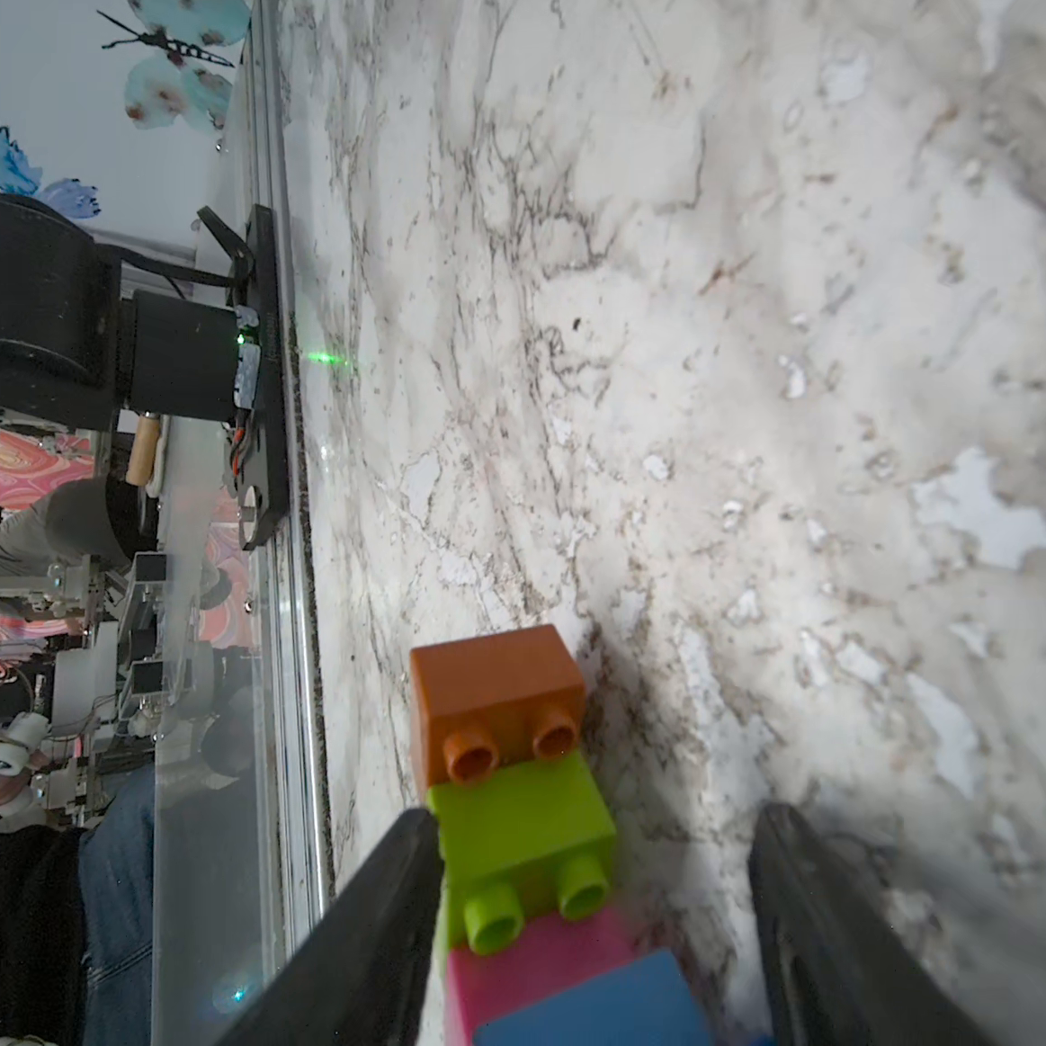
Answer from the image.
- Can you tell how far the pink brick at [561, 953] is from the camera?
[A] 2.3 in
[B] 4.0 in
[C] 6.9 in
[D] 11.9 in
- [B] 4.0 in
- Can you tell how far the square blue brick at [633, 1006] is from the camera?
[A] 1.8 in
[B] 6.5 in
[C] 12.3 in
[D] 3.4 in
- [D] 3.4 in
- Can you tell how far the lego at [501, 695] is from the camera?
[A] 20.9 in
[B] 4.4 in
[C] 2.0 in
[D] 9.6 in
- [B] 4.4 in
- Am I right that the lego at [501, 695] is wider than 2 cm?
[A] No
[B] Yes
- [B] Yes
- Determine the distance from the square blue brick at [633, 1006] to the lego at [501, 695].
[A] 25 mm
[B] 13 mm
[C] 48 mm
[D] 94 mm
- [C] 48 mm
